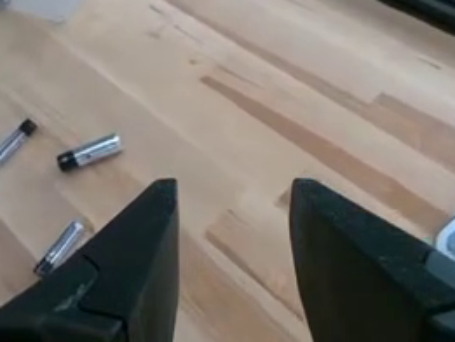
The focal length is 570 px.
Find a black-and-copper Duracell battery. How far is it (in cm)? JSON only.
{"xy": [105, 147], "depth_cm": 41.8}
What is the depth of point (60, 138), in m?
0.443
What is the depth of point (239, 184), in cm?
38.9
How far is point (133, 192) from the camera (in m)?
0.403
